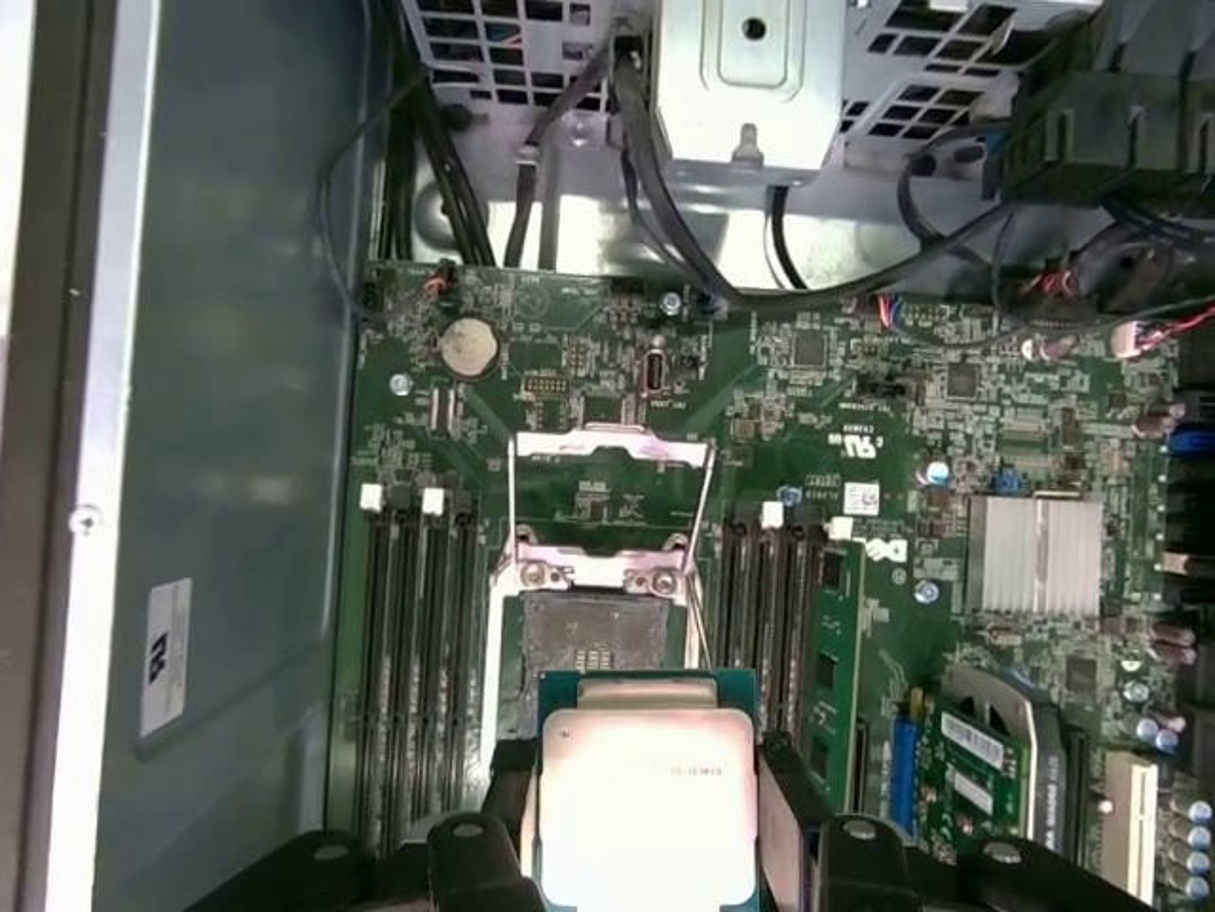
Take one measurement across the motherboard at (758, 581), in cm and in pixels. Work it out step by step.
Physical size ≈ 30.3 cm
Opposite edges: (342, 553), (1164, 610)
Size in the image = √((1164 − 342)² + (610 − 553)²) = 824 px
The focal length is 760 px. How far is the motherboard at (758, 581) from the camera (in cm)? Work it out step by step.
Distance from the camera = focal length × physical size ÷ size in the image = 760 × 30.3 ÷ 824 = 27.9 cm
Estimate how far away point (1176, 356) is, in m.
0.282
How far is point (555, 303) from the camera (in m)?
0.271
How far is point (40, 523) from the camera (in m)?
0.116
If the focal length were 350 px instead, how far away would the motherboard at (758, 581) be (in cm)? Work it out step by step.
Distance from the camera = focal length × physical size ÷ size in the image = 350 × 30.3 ÷ 824 = 12.9 cm
